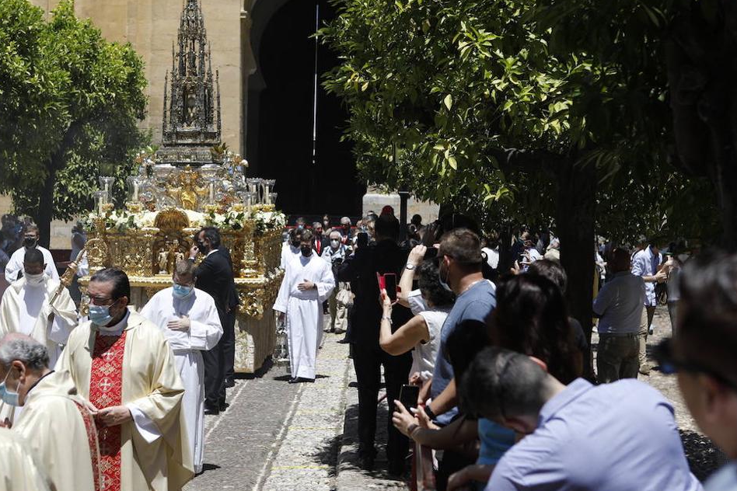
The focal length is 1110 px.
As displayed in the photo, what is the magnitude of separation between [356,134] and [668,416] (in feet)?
35.5

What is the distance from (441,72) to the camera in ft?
32.8

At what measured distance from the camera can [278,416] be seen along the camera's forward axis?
12737mm

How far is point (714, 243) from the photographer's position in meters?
6.47

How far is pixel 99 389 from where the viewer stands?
19.5 ft

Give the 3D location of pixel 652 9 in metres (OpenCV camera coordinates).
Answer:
(1.38, -1.14, 5.44)

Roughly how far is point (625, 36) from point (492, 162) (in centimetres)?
402

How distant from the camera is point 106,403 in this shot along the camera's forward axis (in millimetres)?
5928

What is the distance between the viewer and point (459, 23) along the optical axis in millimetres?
9636

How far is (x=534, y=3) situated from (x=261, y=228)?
851 centimetres

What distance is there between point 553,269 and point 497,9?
13.4ft

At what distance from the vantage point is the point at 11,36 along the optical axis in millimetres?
25764

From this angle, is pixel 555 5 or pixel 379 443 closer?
pixel 555 5

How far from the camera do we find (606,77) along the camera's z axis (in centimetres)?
635

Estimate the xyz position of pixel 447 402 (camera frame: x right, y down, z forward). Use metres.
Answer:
(0.37, 0.75, 5.35)

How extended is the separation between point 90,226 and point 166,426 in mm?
10407

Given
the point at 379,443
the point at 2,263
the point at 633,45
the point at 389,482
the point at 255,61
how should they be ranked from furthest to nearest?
1. the point at 255,61
2. the point at 2,263
3. the point at 379,443
4. the point at 389,482
5. the point at 633,45

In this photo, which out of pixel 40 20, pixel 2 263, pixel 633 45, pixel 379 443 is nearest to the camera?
pixel 633 45

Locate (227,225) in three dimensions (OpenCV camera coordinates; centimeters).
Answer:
(-197, -28, 1545)

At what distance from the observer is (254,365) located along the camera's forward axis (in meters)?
15.6

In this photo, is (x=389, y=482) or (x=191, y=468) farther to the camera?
(x=389, y=482)

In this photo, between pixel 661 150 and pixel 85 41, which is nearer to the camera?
pixel 661 150

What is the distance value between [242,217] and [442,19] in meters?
6.42
